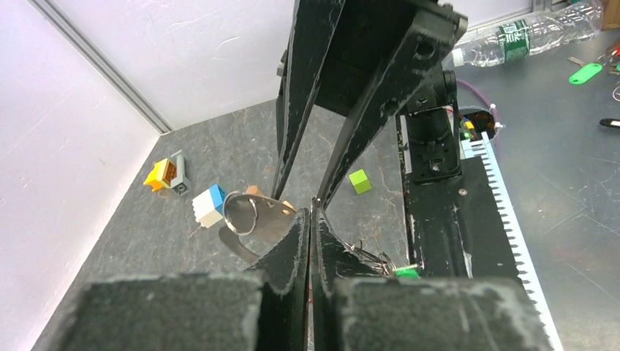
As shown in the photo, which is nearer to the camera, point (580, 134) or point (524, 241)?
point (524, 241)

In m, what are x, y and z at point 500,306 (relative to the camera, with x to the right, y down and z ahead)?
(0.019, 0.013, 0.032)

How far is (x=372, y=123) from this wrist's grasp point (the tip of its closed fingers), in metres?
0.059

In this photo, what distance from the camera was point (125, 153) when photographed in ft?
2.850

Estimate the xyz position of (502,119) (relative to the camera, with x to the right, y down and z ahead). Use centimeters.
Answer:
(29.5, -9.0, 49.3)

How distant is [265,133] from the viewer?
0.739m

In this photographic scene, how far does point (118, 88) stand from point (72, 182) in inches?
11.72

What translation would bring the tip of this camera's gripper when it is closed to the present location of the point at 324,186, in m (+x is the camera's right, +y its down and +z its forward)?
(0.007, -0.013, 0.035)

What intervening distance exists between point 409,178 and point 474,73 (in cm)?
25.9

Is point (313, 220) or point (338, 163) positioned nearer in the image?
point (313, 220)

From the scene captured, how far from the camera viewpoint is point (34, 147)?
26.57 inches

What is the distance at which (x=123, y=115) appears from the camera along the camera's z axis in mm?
882

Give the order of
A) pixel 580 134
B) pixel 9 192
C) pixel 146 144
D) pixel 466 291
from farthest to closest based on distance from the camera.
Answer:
pixel 146 144 → pixel 9 192 → pixel 580 134 → pixel 466 291

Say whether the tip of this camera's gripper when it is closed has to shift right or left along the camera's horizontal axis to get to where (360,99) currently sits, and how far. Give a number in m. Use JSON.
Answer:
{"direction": "right", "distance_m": 0.027}

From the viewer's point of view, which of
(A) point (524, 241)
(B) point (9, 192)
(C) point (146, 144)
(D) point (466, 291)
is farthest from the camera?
(C) point (146, 144)

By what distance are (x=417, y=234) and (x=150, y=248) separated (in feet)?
1.698

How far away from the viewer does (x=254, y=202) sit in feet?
0.457

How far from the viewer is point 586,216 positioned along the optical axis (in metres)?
0.359

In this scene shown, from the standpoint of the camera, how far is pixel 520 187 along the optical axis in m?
0.413

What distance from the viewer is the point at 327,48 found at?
149 millimetres

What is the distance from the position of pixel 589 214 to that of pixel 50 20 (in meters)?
1.100

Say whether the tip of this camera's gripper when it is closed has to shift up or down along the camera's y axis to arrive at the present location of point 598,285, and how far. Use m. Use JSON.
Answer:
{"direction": "down", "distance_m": 0.091}

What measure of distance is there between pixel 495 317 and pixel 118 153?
0.987m

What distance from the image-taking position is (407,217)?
17.79 inches

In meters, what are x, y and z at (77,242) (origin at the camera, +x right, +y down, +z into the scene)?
(-0.546, 0.151, 0.718)

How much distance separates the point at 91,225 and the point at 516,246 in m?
0.865

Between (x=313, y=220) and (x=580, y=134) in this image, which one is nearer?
(x=313, y=220)
